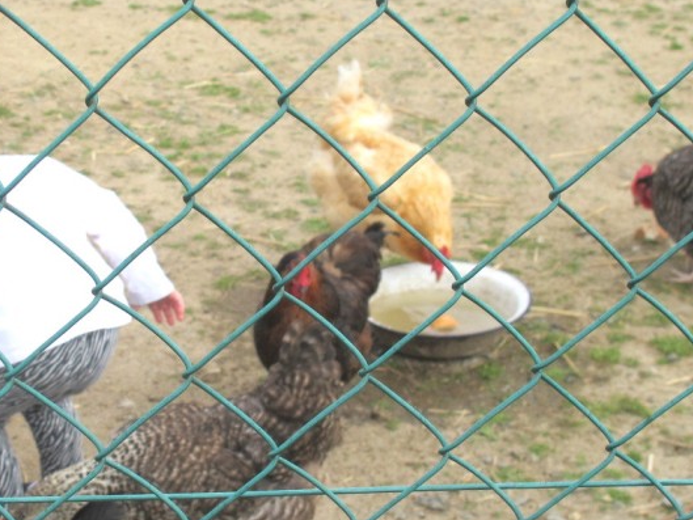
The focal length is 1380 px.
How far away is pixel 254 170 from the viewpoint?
17.9ft

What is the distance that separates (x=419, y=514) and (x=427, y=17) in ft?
12.7

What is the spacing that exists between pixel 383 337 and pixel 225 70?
7.84 ft

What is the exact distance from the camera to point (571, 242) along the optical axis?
5.19m

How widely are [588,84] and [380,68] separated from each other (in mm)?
950

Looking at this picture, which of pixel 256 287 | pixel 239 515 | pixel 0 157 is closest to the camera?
pixel 0 157

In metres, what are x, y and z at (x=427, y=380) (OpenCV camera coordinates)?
(0.25, 0.38, 4.36)

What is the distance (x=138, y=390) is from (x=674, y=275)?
2068 mm

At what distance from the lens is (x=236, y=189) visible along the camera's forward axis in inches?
209

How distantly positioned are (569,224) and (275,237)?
3.89 ft

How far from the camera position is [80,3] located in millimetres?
6886

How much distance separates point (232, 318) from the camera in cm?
454

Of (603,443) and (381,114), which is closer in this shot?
(603,443)

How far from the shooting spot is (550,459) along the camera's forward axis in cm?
396

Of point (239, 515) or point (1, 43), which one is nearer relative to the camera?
point (239, 515)

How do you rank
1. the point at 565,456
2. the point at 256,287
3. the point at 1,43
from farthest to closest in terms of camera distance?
the point at 1,43
the point at 256,287
the point at 565,456

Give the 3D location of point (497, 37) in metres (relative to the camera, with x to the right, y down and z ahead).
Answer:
(0.73, -1.09, 6.83)

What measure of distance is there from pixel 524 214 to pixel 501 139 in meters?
0.79

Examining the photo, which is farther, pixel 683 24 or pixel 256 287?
pixel 683 24

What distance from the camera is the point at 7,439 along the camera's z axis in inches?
133

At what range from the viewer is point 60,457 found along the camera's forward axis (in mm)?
3486

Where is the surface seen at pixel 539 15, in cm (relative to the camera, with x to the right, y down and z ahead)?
(98, -125, 718)

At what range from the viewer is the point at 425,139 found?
5741 millimetres
